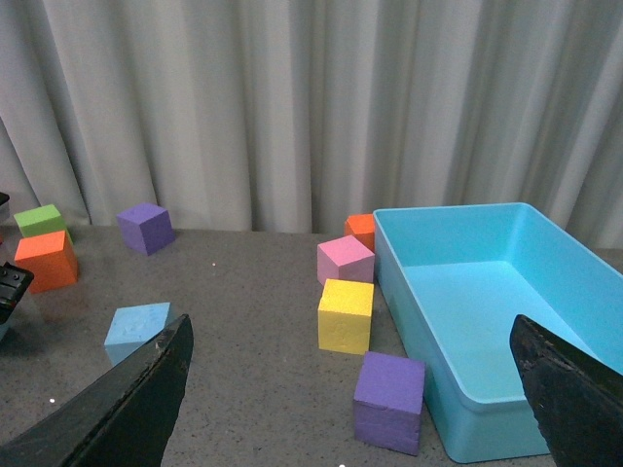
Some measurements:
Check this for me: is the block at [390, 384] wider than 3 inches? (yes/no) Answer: no
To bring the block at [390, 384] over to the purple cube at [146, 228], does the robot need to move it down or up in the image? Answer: up
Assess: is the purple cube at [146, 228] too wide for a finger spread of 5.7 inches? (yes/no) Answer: no
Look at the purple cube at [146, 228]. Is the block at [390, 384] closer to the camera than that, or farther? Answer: closer
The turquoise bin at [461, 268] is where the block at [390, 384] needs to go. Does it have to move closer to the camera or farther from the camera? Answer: farther
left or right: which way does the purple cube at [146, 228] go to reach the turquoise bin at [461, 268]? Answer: right
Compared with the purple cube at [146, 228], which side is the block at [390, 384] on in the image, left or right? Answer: right
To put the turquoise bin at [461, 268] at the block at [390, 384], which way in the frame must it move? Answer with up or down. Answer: down
